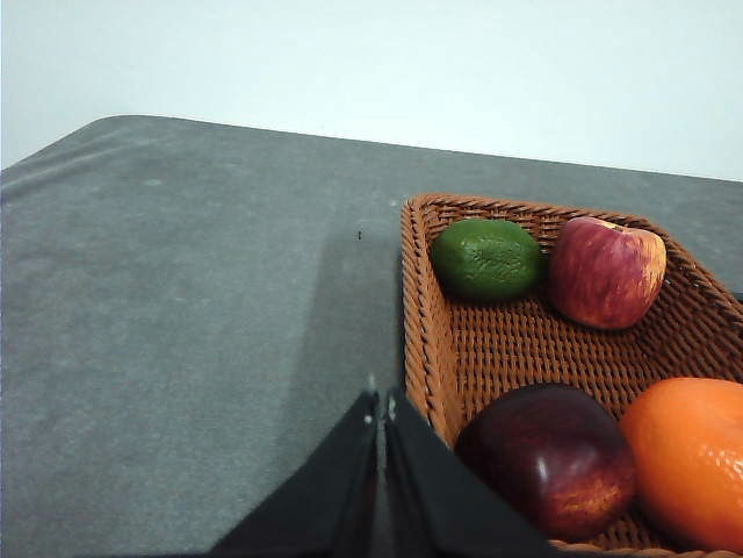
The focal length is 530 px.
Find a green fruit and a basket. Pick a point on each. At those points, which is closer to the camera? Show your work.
Green fruit: at (485, 260), depth ~ 34.9 cm
Basket: at (460, 365), depth ~ 31.6 cm
Compare the depths: 31.6 < 34.9
Answer: basket
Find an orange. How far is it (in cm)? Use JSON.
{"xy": [682, 427], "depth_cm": 21.7}
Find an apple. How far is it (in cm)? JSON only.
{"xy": [546, 446], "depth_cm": 19.6}
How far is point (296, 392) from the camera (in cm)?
29.6
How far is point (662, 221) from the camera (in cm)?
58.4
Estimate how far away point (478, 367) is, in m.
0.32
